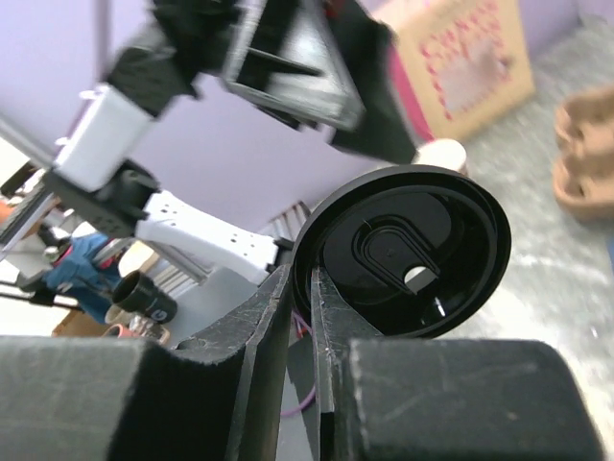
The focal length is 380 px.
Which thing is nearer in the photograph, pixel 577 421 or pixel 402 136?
pixel 577 421

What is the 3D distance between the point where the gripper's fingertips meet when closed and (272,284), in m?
0.027

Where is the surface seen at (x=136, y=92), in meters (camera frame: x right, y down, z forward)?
(-0.158, -0.121, 0.333)

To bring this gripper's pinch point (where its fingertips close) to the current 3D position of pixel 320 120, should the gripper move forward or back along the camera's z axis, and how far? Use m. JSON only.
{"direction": "forward", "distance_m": 0.056}

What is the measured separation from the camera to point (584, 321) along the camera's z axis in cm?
44.3

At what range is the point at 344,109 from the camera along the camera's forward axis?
7.53 inches

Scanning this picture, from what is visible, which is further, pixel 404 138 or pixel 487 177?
pixel 487 177

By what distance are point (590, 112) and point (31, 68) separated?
0.882 metres

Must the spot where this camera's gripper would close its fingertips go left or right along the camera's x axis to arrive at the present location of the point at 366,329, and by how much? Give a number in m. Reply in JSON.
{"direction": "right", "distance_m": 0.017}

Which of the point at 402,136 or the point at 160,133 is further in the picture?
the point at 160,133

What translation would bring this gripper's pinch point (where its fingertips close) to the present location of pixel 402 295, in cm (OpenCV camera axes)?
(4.6, 1.2, 2.3)

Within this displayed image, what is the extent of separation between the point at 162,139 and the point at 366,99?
1.886ft

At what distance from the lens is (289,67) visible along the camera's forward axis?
214 mm

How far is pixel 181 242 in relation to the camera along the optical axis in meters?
0.537

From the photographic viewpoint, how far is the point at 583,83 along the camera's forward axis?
67.2cm

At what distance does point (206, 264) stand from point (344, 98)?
2.611 ft

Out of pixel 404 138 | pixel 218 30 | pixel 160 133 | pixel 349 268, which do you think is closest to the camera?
pixel 349 268

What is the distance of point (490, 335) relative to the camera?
1.607 ft

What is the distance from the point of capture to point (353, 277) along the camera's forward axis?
167 millimetres

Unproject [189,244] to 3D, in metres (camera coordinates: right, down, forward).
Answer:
(-0.179, 0.023, 0.538)

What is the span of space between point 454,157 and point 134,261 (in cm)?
92.1

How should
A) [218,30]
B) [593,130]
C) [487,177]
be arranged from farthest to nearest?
1. [487,177]
2. [593,130]
3. [218,30]

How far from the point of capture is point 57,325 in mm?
2402

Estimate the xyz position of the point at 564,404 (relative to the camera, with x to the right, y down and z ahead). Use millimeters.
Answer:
(20, 14, 30)

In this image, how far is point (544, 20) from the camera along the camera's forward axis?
76.5 centimetres

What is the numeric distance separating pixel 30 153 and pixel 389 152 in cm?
68.1

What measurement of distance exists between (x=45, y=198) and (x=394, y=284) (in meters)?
0.887
